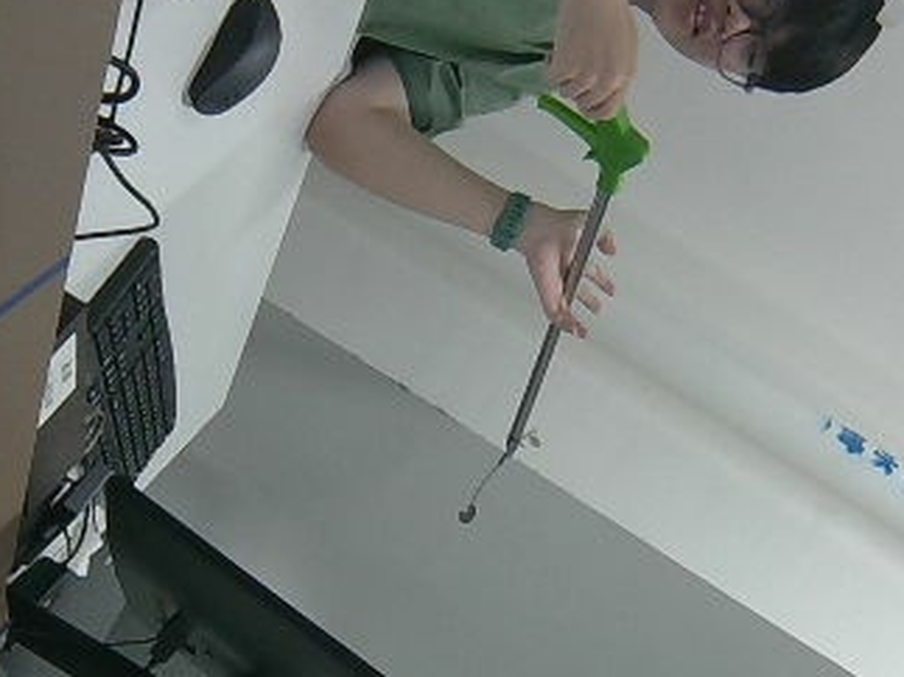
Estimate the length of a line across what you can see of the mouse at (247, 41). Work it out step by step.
Real size ≈ 10.2 cm
Edges: (209, 113), (270, 0)
Size in pixels = sqrt((270 - 209)^2 + (113 - 0)^2) = 128 px
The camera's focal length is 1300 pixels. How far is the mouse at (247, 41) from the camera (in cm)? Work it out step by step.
Depth = focal length * real size / size in pixels = 1300 * 10.2 / 128 = 103.6 cm
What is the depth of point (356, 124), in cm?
139.6
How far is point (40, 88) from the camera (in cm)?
61.5
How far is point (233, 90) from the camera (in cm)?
107.3
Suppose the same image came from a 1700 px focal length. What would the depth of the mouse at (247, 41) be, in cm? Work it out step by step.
Depth = focal length * real size / size in pixels = 1700 * 10.2 / 128 = 135.5 cm
